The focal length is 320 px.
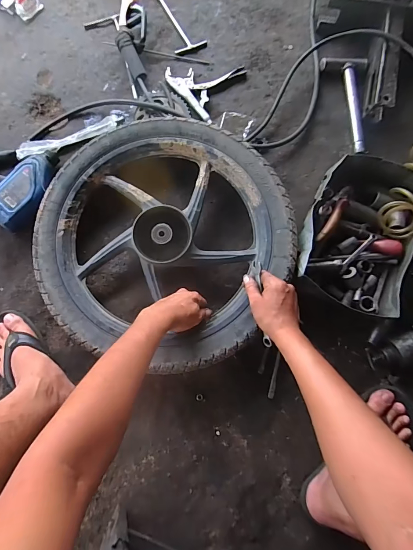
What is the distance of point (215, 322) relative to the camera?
65.1 centimetres

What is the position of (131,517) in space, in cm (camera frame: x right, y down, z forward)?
(-15.2, 47.0, 63.4)

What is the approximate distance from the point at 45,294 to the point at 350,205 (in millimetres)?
677

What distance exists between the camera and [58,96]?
0.810 meters

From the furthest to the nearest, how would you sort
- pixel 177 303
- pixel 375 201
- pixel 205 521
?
pixel 375 201 > pixel 205 521 > pixel 177 303

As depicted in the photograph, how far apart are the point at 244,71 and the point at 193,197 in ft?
1.373

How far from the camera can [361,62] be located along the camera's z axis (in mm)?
842

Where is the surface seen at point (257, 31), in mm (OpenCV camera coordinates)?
(137, -681, 879)

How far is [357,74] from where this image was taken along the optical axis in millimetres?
849

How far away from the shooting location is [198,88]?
81.7 cm

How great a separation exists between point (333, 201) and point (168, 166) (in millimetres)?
383

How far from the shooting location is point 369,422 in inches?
16.05

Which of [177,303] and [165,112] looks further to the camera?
[165,112]

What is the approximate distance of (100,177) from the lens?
702 mm

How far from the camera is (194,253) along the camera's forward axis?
693mm

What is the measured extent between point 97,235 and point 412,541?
2.274 ft

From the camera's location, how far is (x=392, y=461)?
36.4cm

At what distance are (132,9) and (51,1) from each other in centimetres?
29.9

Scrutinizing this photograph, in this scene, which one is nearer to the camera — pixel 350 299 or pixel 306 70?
pixel 350 299

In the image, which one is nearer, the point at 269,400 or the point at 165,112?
the point at 269,400

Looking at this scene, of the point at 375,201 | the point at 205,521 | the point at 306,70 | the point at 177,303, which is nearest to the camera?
the point at 177,303

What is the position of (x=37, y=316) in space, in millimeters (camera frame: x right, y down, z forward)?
(-390, 94, 702)

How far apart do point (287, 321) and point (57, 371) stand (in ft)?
1.428
